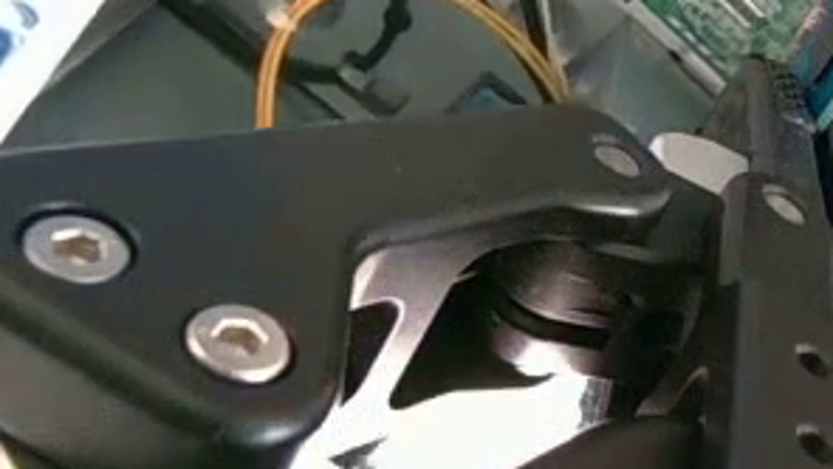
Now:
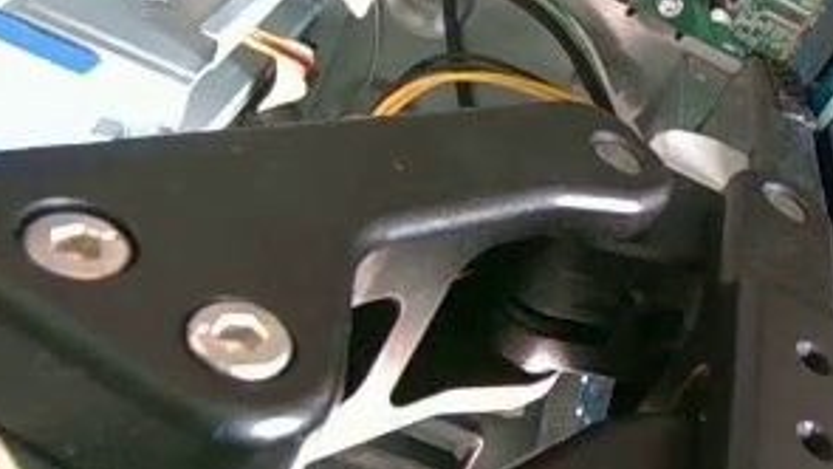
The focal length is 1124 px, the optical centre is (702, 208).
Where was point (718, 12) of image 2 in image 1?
out of view
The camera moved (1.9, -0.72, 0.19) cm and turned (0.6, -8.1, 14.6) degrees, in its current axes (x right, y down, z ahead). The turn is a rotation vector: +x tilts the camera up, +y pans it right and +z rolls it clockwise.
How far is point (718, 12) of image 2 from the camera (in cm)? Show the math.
In image 1: out of view, so can't triangulate
Estimated depth ≈ 35.1 cm
